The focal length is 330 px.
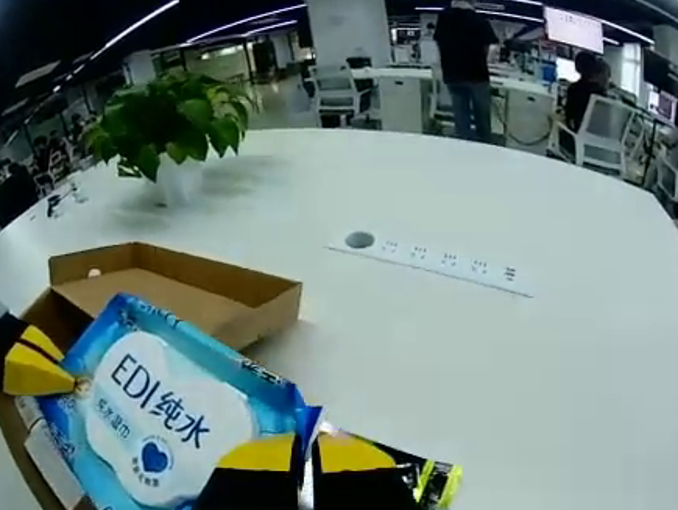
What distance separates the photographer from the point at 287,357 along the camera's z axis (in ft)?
1.016

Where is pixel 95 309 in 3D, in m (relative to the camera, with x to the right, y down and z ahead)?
(-0.251, 0.051, 0.269)

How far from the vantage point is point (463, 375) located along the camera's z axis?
275 millimetres

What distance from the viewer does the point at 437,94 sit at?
2.686m

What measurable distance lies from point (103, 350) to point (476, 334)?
326 millimetres

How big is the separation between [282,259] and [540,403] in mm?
359

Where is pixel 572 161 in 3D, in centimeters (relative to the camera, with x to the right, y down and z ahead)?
(162.7, -68.9, 179.0)

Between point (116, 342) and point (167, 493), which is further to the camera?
point (116, 342)

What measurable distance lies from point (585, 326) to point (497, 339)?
0.411 feet

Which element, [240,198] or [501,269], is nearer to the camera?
[501,269]

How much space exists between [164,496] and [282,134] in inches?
42.02

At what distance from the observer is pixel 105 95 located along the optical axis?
463.6 centimetres

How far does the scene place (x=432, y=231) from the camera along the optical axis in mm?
474

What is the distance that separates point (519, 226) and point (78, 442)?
22.91 inches

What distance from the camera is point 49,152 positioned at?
3950 millimetres

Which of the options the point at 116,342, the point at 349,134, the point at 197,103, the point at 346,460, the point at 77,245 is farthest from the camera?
the point at 349,134

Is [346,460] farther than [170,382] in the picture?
No

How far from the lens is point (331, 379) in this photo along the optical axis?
0.285 m

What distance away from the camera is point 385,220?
509mm

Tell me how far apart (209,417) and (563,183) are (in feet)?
2.600

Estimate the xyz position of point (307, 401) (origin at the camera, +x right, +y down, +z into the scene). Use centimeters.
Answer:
(-2.6, 12.8, 26.7)

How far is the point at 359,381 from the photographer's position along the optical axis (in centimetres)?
28.2

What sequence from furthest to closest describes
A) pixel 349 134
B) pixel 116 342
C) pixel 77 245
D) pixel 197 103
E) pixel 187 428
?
pixel 349 134
pixel 77 245
pixel 197 103
pixel 116 342
pixel 187 428
